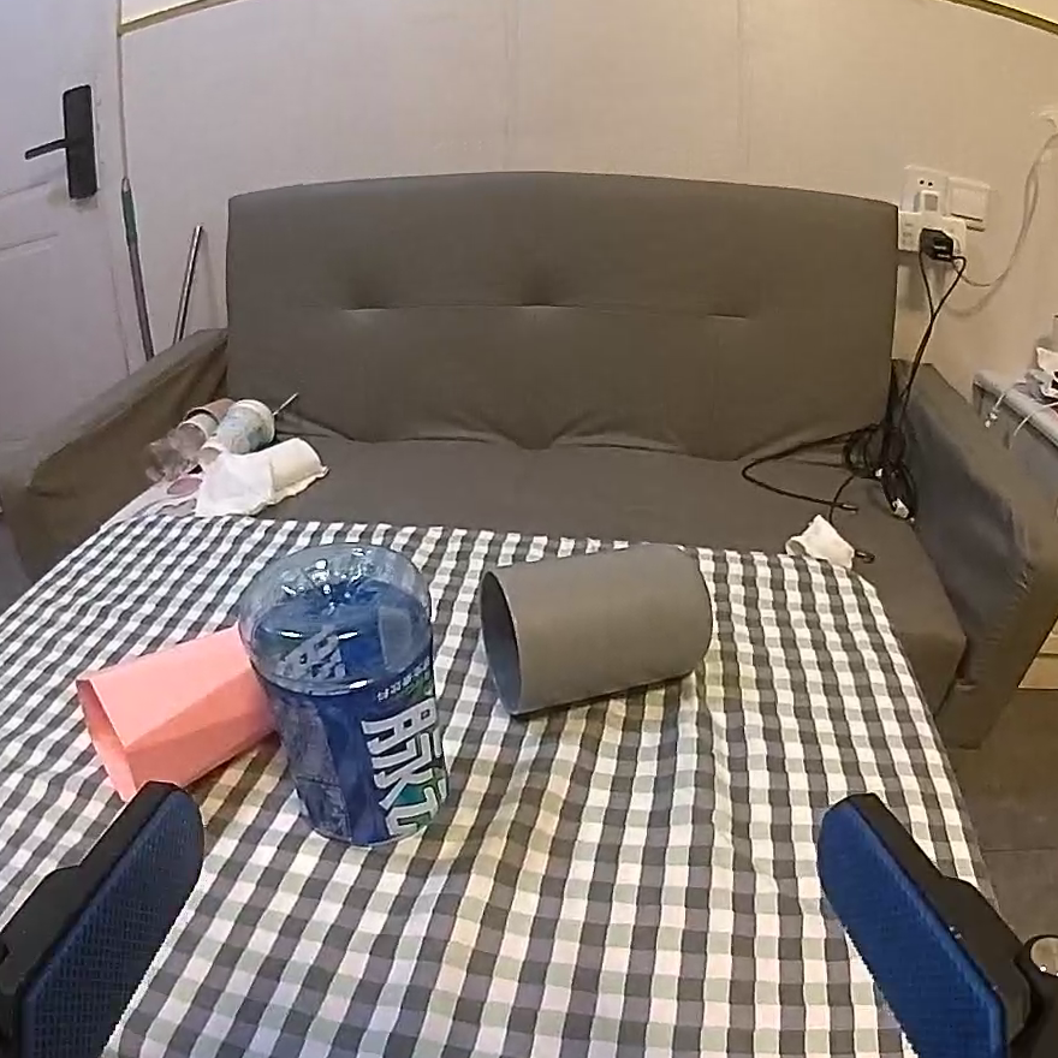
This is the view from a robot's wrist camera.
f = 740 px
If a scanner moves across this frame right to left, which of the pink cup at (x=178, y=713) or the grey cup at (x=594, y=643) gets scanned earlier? the grey cup
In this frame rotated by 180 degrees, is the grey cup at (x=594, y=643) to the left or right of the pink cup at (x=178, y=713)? left
